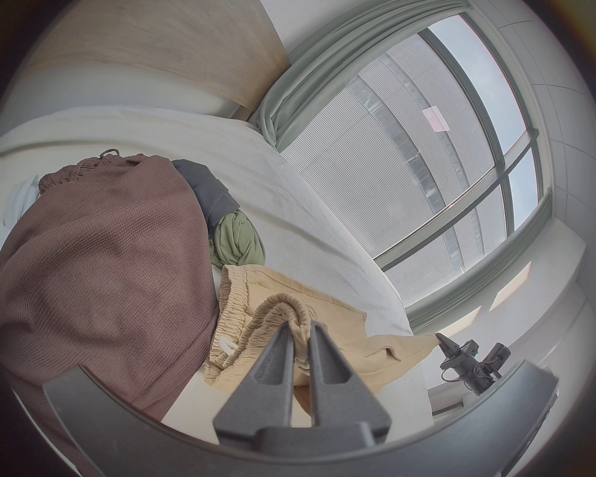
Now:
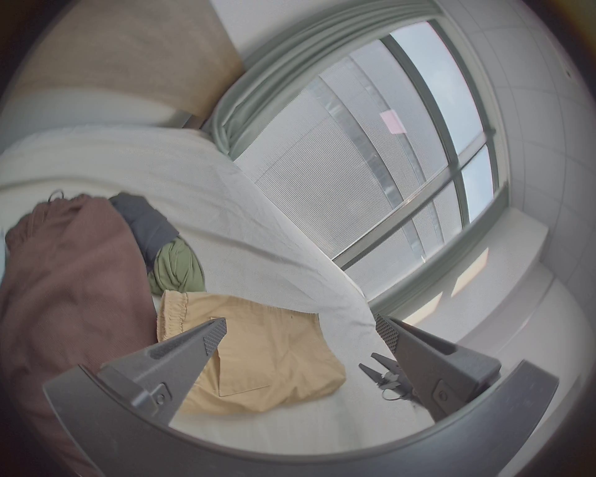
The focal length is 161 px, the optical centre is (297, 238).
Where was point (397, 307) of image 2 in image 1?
[432, 318]
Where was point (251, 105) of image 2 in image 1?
[298, 99]
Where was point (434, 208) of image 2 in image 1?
[477, 215]
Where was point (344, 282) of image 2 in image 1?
[384, 283]
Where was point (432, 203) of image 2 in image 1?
[475, 210]
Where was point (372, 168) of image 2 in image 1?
[417, 168]
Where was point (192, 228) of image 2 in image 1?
[250, 206]
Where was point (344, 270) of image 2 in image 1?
[383, 271]
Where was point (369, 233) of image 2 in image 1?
[410, 236]
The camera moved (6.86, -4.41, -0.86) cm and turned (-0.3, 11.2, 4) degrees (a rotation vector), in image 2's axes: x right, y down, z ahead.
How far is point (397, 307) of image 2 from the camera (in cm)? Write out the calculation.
In image 1: (432, 318)
Lens distortion: too large to triangulate
Depth ≈ 172.6 cm
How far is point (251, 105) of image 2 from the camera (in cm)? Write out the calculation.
In image 1: (298, 99)
Lens distortion: too large to triangulate
Depth ≈ 75.7 cm
